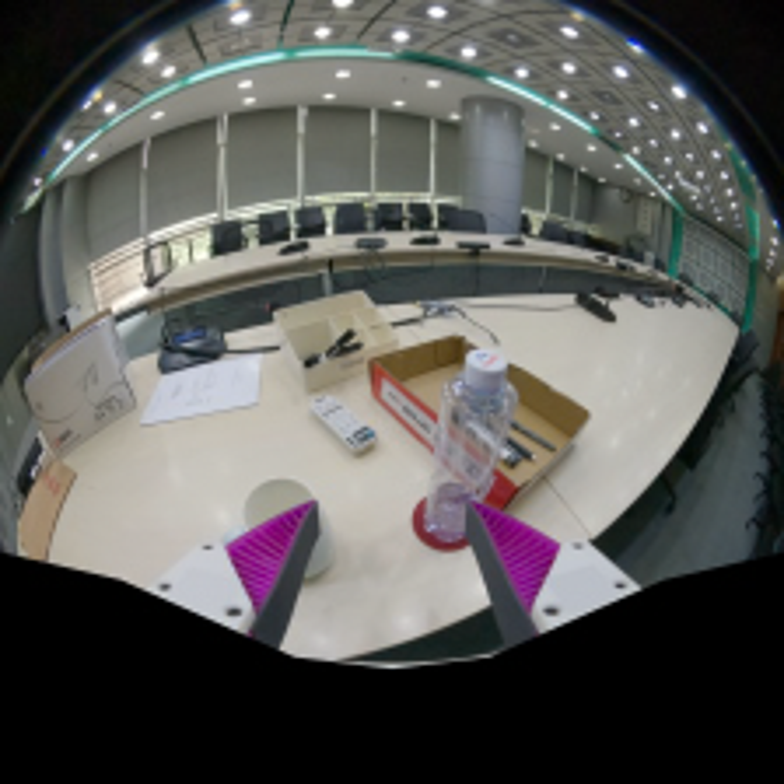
- I'm about to grab the box seen at [313, 327]. How wide is it?
[A] 22 centimeters
[B] 4 centimeters
[C] 12 centimeters
[D] 7 centimeters
- A
- Please compute the straight-line distance between the box seen at [313, 327] and the white ceramic mug seen at [271, 498].
[A] 43 centimeters
[B] 25 centimeters
- A
- Find the distance between the box seen at [313, 327] and the camera.
[A] 63 centimeters
[B] 26 centimeters
[C] 40 centimeters
[D] 98 centimeters
- A
